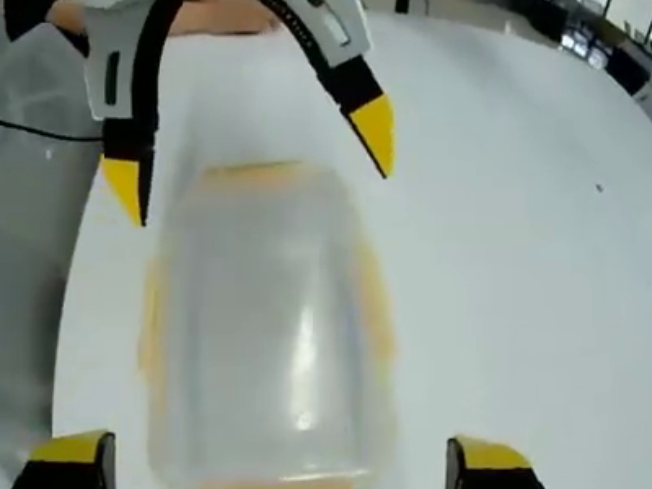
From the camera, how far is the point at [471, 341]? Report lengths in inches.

8.8 in, roughly.

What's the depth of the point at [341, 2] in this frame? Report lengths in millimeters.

The depth is 119 mm.

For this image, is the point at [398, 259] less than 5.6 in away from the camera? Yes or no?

no

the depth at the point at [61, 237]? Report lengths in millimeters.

Roughly 266 mm from the viewpoint.

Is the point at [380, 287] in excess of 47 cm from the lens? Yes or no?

no

